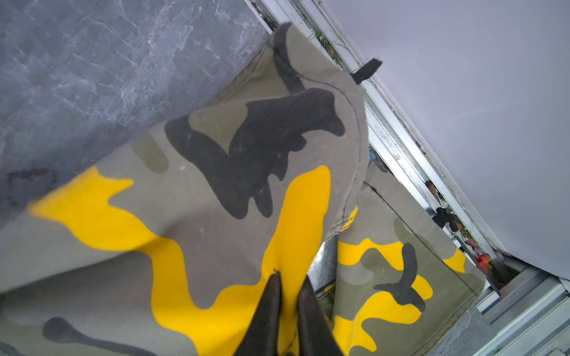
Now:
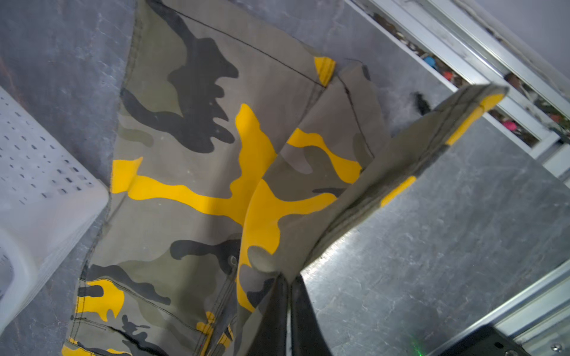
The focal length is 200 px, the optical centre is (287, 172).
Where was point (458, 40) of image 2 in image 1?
[395, 144]
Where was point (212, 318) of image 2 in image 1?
out of view
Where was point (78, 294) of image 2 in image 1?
out of view
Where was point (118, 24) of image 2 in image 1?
[59, 16]
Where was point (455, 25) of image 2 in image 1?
[394, 131]
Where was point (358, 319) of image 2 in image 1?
out of view
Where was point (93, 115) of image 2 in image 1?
out of view
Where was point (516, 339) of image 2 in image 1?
out of view
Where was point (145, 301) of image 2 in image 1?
out of view
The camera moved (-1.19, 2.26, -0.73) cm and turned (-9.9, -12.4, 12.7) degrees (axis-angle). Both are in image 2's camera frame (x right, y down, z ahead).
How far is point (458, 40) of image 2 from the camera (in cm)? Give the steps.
Match in image 1: (395, 144)
Lens distortion: small, but non-square pixels can throw off triangulation
Estimated depth ~ 19.0 cm
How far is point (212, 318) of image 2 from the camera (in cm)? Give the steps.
Match in image 1: out of view, so can't triangulate
Estimated depth ~ 28.2 cm
